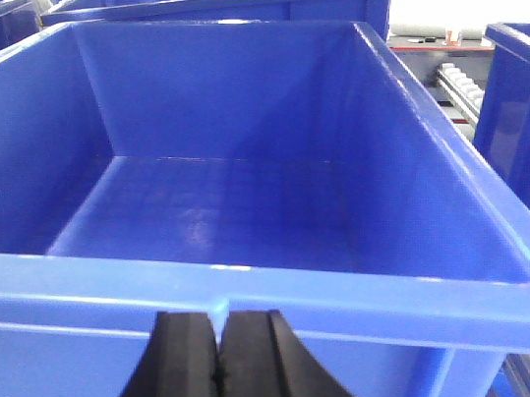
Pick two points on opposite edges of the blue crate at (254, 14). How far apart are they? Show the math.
True size ~ 46.5 cm
Endpoints: (45, 14), (387, 14)
Apparent size = 387 - 45 = 342 px
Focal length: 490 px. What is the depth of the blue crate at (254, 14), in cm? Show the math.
Depth = focal length * true size / apparent size = 490 * 46.5 / 342 = 66.6 cm
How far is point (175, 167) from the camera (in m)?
0.617
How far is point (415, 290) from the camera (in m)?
0.163
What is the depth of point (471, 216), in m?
0.220
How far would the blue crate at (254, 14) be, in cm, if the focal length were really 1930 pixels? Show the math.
Depth = focal length * true size / apparent size = 1930 * 46.5 / 342 = 262.4 cm
